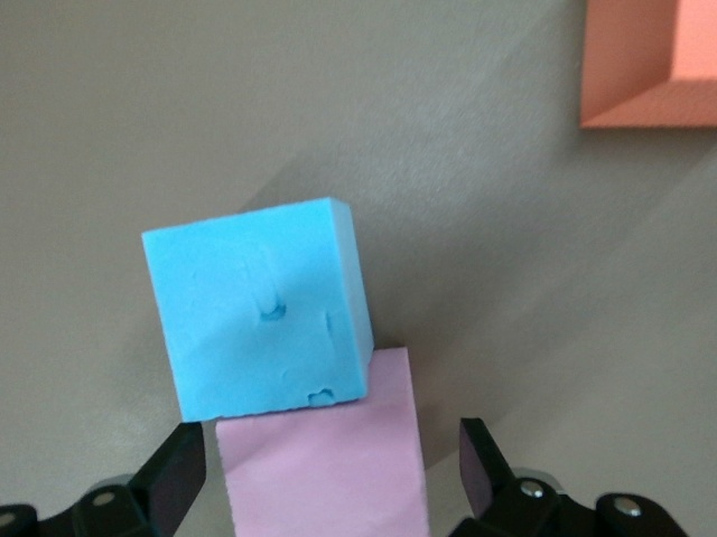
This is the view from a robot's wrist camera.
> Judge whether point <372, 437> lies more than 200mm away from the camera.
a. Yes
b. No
b
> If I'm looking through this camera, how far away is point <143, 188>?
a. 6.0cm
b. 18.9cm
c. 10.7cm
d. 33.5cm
b
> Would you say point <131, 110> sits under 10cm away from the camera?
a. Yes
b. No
b
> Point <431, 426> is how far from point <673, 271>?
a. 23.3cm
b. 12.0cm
b
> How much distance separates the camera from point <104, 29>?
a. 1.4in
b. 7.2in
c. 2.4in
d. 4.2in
b
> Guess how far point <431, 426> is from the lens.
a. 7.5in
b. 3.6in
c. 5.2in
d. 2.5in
a
